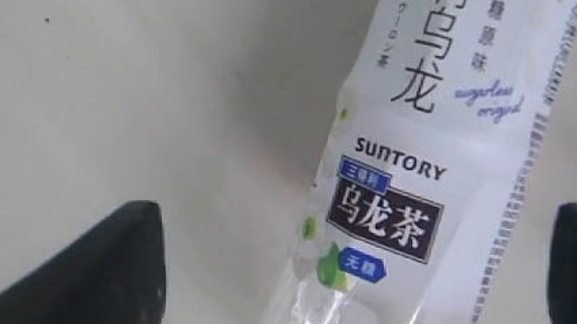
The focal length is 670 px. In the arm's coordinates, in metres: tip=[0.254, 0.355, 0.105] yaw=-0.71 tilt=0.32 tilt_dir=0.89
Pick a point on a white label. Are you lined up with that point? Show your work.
White label: pixel (447, 119)
Going straight down, the gripper lands at: (351, 172)
Offset right in the image ≈ 0.025 m
Offset up in the image ≈ 0.017 m
Image right, in the arm's axes = (cos(yaw), sin(yaw)) = (cos(-0.71), sin(-0.71)) = (0.758, -0.652)
Image up, in the arm's axes = (-sin(yaw), cos(yaw)) = (0.652, 0.758)
Move = offset right * image right + offset up * image up = 0.025 * (0.758, -0.652) + 0.017 * (0.652, 0.758) = (0.030, -0.003) m
Target = tip + move = (0.254, 0.355) + (0.030, -0.003) = (0.284, 0.352) m
Length of the move = sqrt(0.030^2 + (-0.003)^2) = 0.030 m
Lined up (within 0.02 m)? 0.030 >= 0.02, so no
